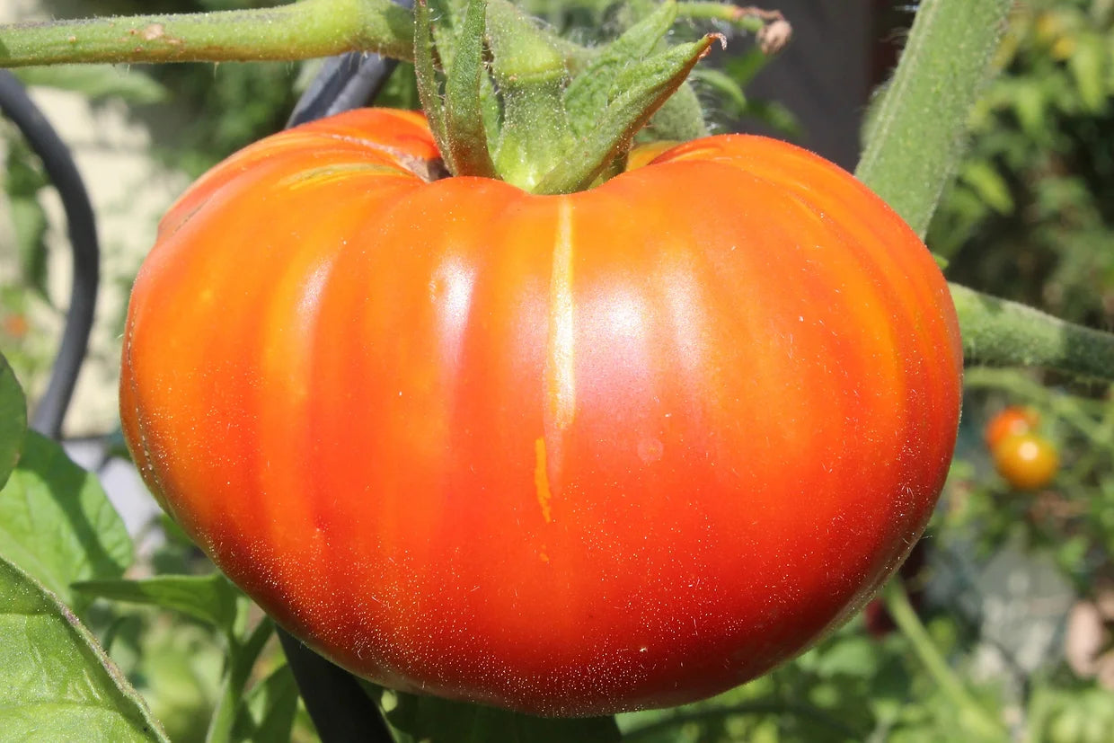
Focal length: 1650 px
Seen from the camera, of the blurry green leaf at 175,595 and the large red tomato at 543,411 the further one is the blurry green leaf.
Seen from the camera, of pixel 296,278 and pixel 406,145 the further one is pixel 406,145.
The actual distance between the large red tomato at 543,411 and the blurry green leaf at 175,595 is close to 10cm.
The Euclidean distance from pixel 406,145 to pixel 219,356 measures 5cm.
